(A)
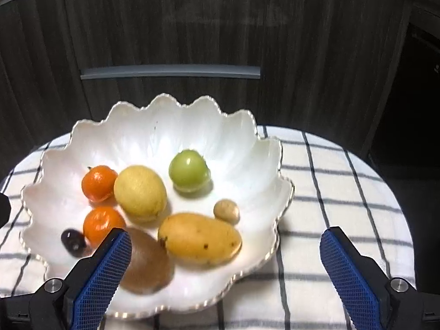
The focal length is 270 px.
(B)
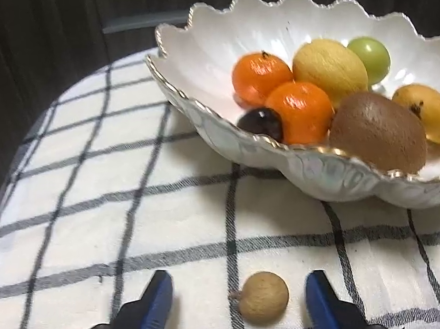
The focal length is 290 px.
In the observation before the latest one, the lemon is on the left.
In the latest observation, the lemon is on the right.
